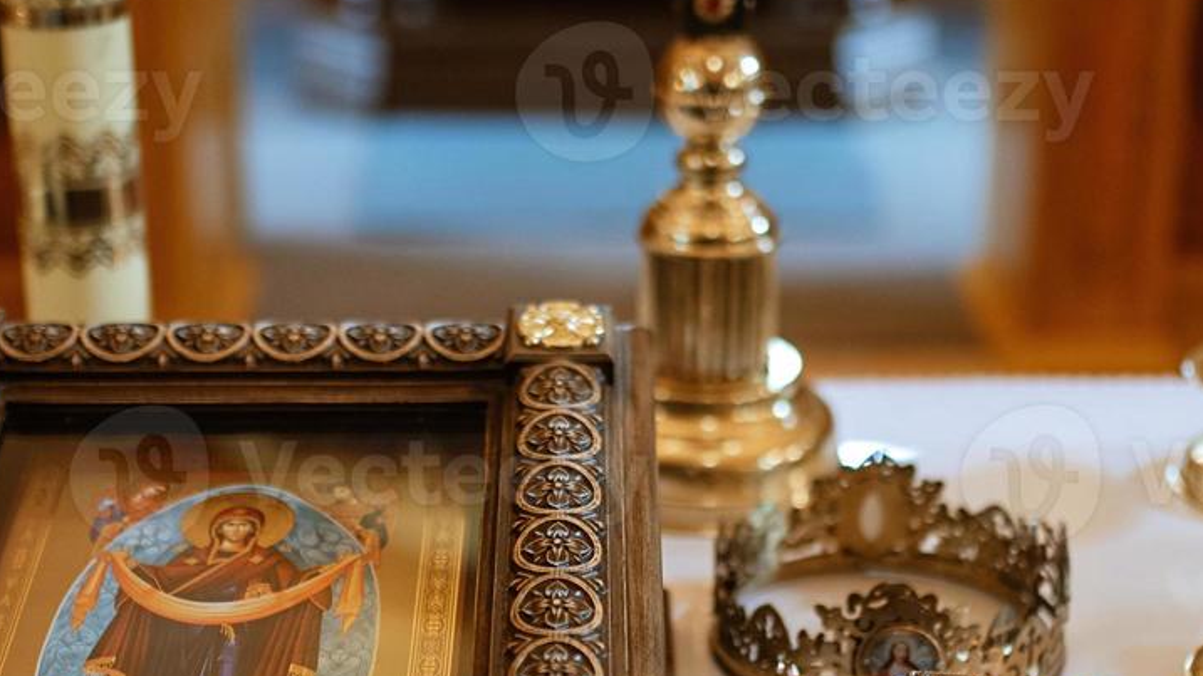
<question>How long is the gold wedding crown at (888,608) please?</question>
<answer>0.6 feet</answer>
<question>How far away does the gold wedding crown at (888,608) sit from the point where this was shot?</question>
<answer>5.8 feet</answer>
